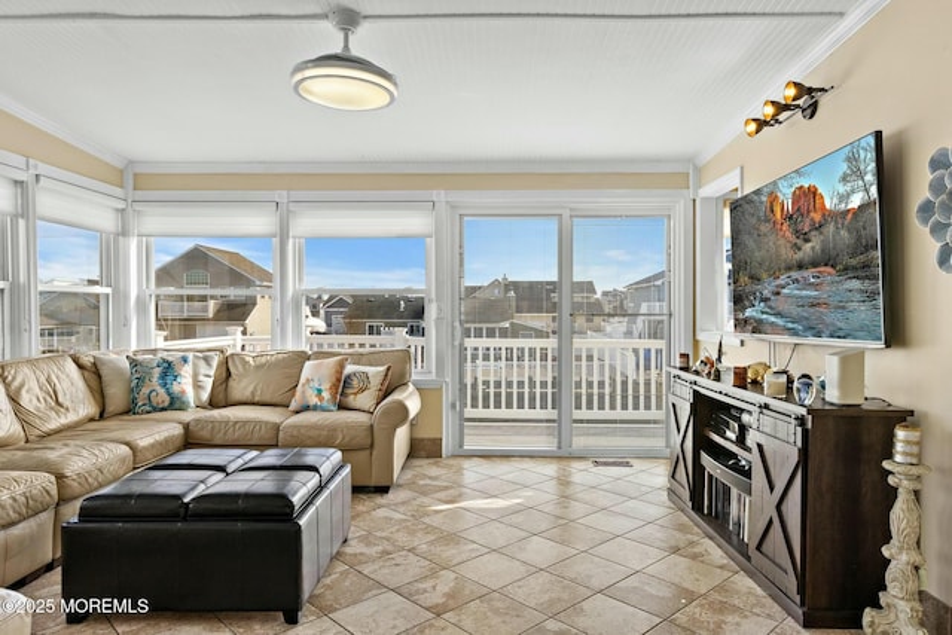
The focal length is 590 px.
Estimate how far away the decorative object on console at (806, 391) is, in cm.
237.9
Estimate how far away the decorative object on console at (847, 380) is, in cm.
224.6
